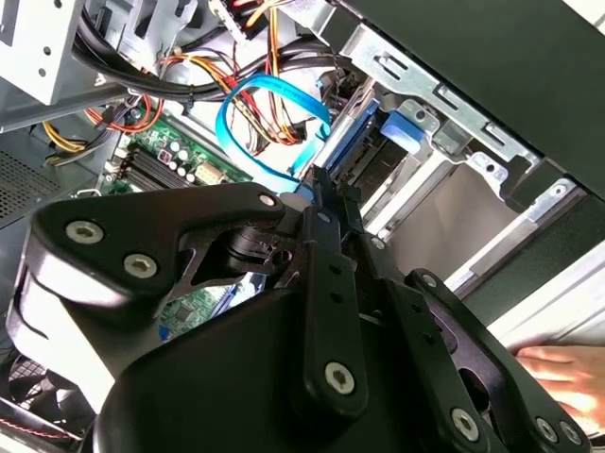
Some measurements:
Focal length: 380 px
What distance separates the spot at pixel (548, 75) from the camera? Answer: ~12.1 cm
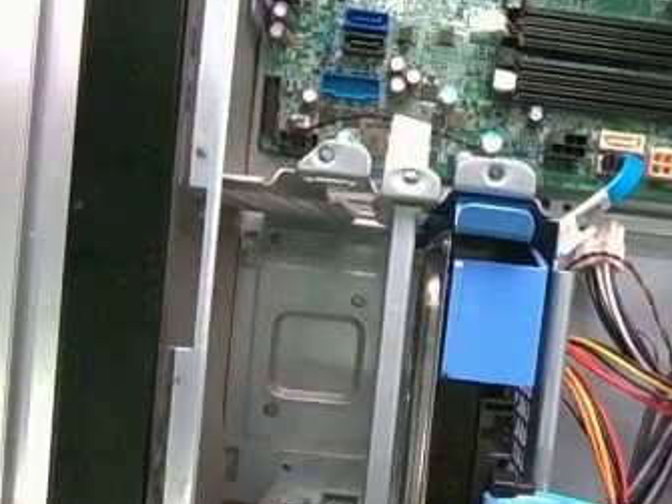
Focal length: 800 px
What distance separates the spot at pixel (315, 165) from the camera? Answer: ~17.2 cm
